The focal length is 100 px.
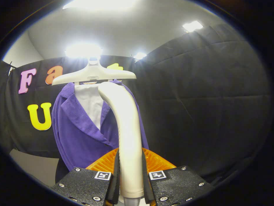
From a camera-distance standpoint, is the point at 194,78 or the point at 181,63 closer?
the point at 194,78

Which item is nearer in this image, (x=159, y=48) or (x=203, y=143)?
(x=203, y=143)

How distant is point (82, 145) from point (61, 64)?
3.421ft

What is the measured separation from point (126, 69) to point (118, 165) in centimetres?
129.2

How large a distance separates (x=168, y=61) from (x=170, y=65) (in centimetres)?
6.2

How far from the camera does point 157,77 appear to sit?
88.3cm

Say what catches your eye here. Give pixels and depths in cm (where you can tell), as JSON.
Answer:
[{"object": "purple jacket", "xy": [77, 135], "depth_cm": 26.9}, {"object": "hanger", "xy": [93, 74]}]

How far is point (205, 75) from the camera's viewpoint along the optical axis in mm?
441

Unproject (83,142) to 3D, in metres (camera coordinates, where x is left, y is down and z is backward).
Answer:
(0.186, 0.157, -0.272)

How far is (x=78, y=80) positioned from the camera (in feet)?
1.043

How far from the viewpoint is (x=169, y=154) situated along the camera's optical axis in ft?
2.304

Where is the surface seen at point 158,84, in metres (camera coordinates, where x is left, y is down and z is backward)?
(-0.203, -0.202, -0.871)

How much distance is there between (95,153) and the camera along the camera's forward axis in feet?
0.917

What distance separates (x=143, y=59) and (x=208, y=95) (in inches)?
36.95

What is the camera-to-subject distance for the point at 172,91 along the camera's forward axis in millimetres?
717

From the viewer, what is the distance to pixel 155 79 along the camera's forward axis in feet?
2.960

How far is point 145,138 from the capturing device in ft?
1.236

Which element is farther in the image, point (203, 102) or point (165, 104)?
point (165, 104)
